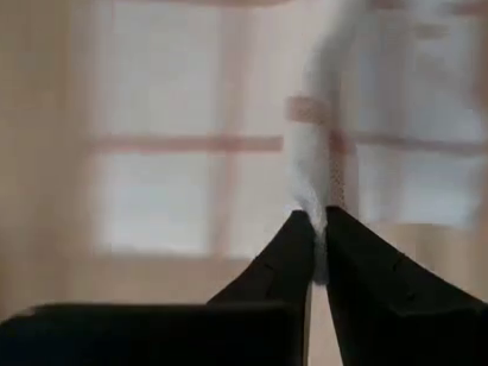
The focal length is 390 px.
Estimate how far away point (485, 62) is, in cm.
19.9
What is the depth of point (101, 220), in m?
0.199
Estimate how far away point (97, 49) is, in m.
0.188
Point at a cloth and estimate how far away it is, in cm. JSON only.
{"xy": [280, 58], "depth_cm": 19.4}
